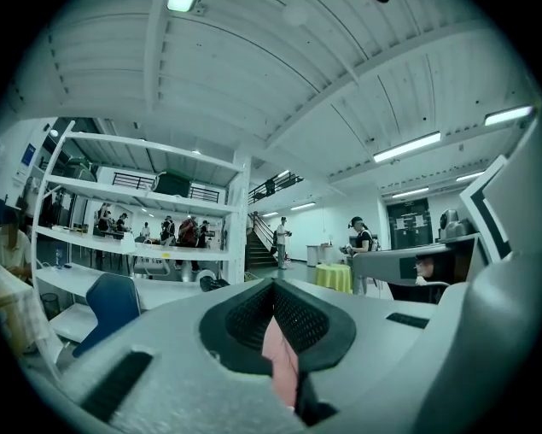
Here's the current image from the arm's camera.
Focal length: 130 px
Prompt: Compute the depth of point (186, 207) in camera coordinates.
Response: 1.10 metres

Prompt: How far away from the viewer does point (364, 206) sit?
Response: 3.36 metres

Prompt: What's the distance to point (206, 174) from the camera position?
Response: 1.31 metres

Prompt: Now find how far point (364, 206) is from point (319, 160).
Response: 2.13 metres

